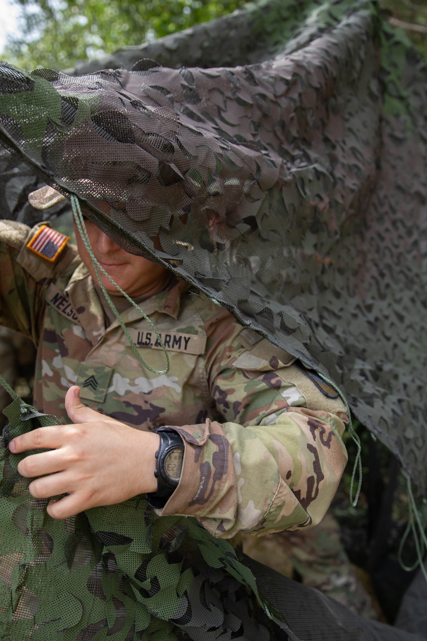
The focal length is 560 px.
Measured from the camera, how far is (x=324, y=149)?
2.04 meters

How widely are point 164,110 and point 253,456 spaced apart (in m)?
0.76

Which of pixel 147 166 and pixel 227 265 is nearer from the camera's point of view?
pixel 147 166

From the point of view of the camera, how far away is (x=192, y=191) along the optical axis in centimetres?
121

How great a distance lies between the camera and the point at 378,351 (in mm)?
1905

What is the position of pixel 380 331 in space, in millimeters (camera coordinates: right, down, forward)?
(589, 39, 2009)

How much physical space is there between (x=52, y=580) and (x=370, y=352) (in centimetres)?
121

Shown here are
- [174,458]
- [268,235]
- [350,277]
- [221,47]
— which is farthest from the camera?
[221,47]

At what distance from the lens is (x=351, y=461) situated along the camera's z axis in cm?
293

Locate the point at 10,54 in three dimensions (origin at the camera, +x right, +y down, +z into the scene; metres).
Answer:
(-3.08, -4.02, 8.50)

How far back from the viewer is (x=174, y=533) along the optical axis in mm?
1182

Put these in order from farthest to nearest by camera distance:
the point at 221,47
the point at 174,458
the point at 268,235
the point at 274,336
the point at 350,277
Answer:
the point at 221,47 > the point at 350,277 > the point at 268,235 > the point at 274,336 > the point at 174,458

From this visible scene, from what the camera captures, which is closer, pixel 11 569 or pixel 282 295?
pixel 11 569

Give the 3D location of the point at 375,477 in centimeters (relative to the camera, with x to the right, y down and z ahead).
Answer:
(80, 78, 280)

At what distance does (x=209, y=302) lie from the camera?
142 centimetres

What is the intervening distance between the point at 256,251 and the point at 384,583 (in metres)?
2.04

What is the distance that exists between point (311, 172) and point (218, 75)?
401 mm

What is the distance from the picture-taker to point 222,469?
3.39ft

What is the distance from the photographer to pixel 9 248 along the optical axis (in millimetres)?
1595

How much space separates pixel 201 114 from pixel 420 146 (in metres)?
1.79

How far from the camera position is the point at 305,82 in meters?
1.94

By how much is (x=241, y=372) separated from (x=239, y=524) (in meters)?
0.37
